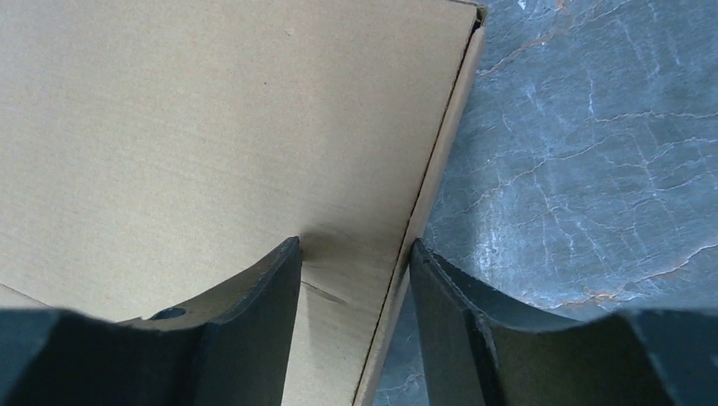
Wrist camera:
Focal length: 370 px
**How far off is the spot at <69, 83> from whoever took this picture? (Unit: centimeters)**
17.0 centimeters

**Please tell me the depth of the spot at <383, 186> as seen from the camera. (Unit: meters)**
0.141 meters

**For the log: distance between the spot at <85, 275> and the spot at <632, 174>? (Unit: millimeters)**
264 millimeters

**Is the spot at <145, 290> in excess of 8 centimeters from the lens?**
yes

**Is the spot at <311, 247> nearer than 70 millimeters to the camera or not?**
no

